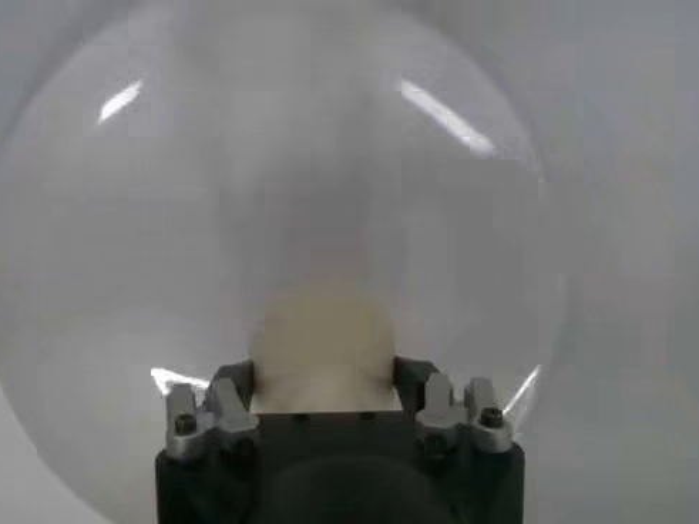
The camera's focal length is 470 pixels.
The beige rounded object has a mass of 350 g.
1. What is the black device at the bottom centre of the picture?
a robot gripper
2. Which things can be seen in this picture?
black and grey gripper, beige rounded object, large clear round object
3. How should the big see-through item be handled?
Hold it gently and avoid knocking it, since it could scratch or crack.
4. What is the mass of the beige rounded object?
350 g
5. I need the actual distance from the surface at [597, 174] to the surface at [40, 151], not the on-screen one.
333mm.
